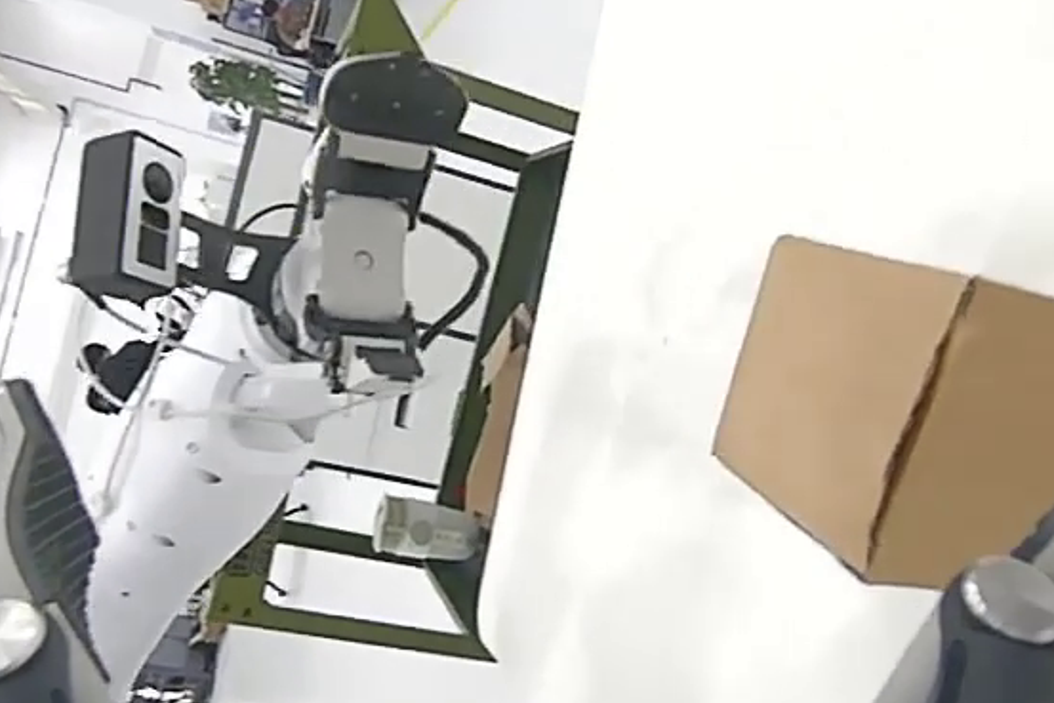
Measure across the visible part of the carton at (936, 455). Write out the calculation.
Physical size ≈ 8.0 cm
Endpoints: (901, 587), (984, 278)
Size in the image = sqrt((984 - 901)^2 + (587 - 278)^2) = 320 px
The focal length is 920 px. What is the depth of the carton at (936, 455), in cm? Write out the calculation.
Depth = focal length * physical size / size in the image = 920 * 8.0 / 320 = 23.0 cm
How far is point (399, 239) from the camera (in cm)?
40.3
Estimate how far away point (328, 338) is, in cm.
41.4
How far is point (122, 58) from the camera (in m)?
5.834
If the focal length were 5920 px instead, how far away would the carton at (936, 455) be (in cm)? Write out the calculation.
Depth = focal length * physical size / size in the image = 5920 * 8.0 / 320 = 148.0 cm
